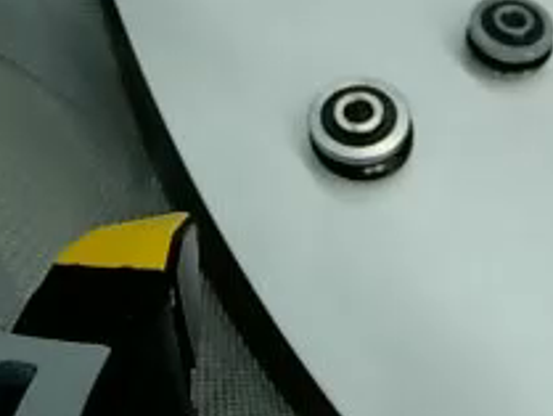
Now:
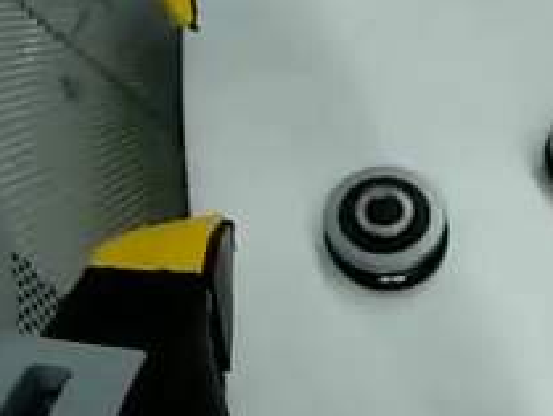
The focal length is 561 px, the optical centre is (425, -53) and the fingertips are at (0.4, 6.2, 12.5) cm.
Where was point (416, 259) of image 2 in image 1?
[392, 147]
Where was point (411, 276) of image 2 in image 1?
[390, 164]
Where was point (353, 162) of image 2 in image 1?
[316, 77]
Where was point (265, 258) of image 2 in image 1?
[263, 177]
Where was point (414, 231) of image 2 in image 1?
[386, 124]
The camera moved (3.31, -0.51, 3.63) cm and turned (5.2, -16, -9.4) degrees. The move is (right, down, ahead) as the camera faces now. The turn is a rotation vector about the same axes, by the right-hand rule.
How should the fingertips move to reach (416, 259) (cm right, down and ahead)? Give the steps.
Match in image 1: (392, 147)
Lens distortion: large, but it mostly cancels out here
With the camera's turn undone = (392, 147) rotated by (-5.2, 16, 9.4) degrees = (513, 215)
Disparity in x = 513 - 416 = 97 px
Pixels from centre = 513 - 425 = 88 px
Depth = (focal length · move right - pixels from centre · move ahead) / disparity = (561 · 3.31 - 88 · 3.63) / 97 = (1856.91 - 319.44) / 97 = 1537.47 / 97 = 15.9 cm
Right of the camera ≈ -0.3 cm
Down from the camera ≈ 9.9 cm
From the fingertips = (right, down, depth) - fingertips = (-0.3, 9.9, 15.9) - (0.4, 6.2, 12.5) = (-0.7, 3.7, 3.4) cm
Between the fingers? no
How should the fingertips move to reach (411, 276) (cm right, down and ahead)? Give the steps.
Match in image 1: (390, 164)
Lens distortion: large, but it mostly cancels out here
With the camera's turn undone = (390, 164) rotated by (-5.2, 16, 9.4) degrees = (508, 232)
Disparity in x = 508 - 411 = 97 px
Pixels from centre = 508 - 425 = 83 px
Depth = (focal length · move right - pixels from centre · move ahead) / disparity = (561 · 3.31 - 83 · 3.63) / 97 = (1856.91 - 301.29) / 97 = 1555.62 / 97 = 16.0 cm
Right of the camera ≈ -0.5 cm
Down from the camera ≈ 10.7 cm
From the fingertips = (right, down, depth) - fingertips = (-0.5, 10.7, 16.0) - (0.4, 6.2, 12.5) = (-0.9, 4.5, 3.5) cm
Between the fingers? no
